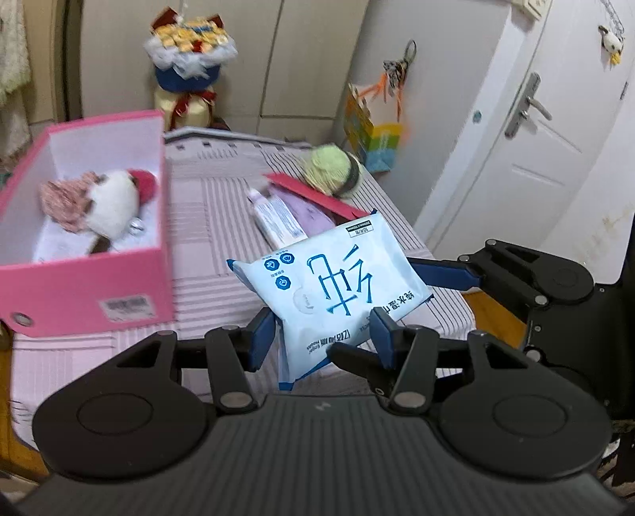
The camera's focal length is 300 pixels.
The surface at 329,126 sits 128 centimetres from the camera.
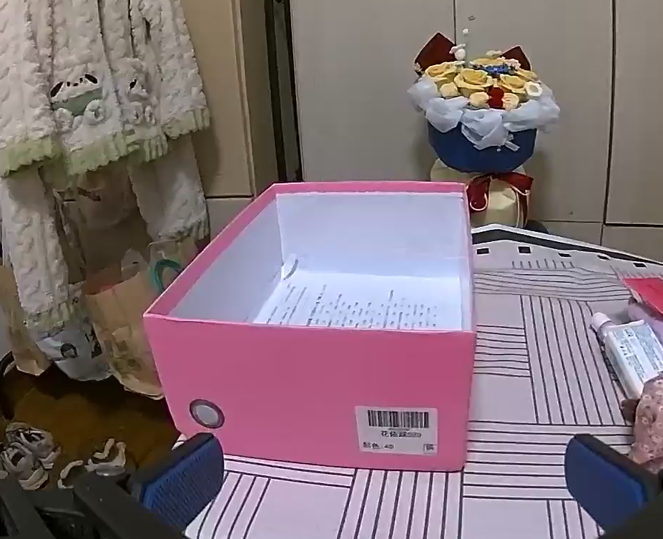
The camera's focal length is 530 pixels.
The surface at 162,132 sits 119 centimetres from the camera.
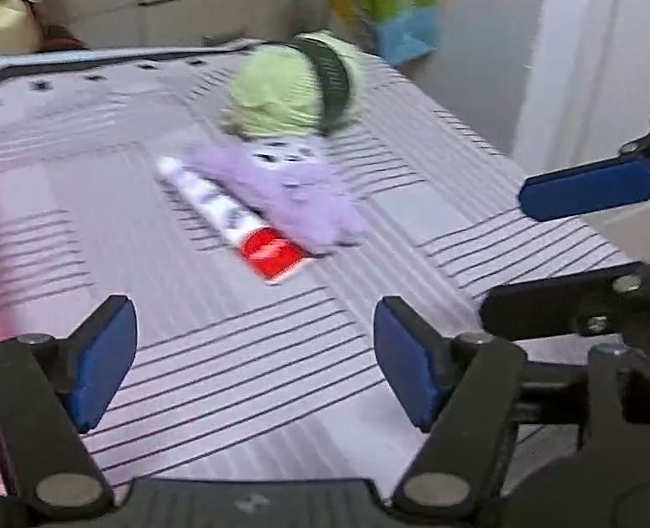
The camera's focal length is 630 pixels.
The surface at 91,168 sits 44 centimetres from the camera.
